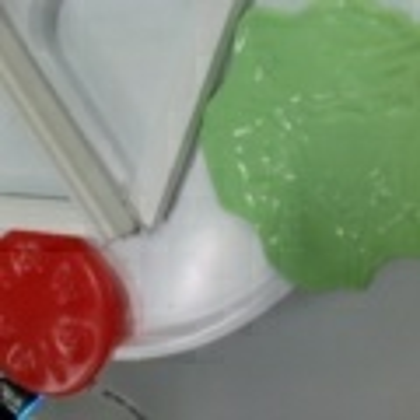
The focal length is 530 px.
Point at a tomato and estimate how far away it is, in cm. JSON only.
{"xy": [64, 306], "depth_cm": 19.4}
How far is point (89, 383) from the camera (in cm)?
19.7
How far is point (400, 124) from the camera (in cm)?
11.5
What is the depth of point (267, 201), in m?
0.14
